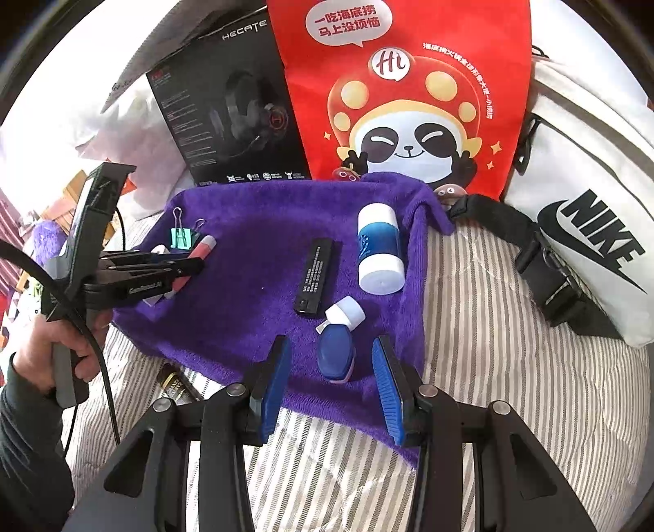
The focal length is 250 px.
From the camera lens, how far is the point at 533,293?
0.17 metres

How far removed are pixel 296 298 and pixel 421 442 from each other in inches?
6.09

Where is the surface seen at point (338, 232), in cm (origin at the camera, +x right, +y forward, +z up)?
(0.6, 24.9, 4.6)

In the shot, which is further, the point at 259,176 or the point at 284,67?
the point at 259,176

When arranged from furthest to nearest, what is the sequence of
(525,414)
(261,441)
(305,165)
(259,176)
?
(259,176) → (305,165) → (525,414) → (261,441)

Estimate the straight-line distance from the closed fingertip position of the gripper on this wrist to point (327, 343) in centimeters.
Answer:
2.1

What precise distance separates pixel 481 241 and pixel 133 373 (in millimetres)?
397

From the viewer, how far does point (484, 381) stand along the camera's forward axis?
15.1cm

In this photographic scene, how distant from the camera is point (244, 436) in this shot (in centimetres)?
6.2

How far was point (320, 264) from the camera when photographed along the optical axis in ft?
0.71

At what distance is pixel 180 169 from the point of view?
0.33 metres

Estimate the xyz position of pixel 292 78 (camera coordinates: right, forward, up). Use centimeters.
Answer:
(-3.9, 18.5, 19.3)

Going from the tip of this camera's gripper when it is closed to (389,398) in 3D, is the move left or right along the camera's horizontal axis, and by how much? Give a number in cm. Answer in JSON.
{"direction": "right", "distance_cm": 1.9}

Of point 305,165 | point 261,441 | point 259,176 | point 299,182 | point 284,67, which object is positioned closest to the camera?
point 261,441

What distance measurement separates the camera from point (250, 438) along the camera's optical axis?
0.206 feet

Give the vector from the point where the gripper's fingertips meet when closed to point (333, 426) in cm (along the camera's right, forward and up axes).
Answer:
(0.0, 2.4, -6.6)

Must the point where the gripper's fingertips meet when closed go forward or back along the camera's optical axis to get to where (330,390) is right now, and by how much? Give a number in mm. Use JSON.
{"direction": "forward", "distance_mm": 35}

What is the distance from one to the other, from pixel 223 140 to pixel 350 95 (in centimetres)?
18.4

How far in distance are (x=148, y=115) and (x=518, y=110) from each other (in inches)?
18.47

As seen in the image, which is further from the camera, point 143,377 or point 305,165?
point 305,165

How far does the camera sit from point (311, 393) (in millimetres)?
165

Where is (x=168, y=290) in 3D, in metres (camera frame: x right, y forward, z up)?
(-0.135, 0.176, -0.010)

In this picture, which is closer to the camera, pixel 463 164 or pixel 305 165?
pixel 463 164

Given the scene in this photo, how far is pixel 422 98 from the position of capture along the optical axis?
0.554ft

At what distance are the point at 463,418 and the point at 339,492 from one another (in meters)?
0.12

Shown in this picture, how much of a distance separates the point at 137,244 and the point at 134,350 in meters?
0.21

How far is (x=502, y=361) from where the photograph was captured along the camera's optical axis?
0.513ft
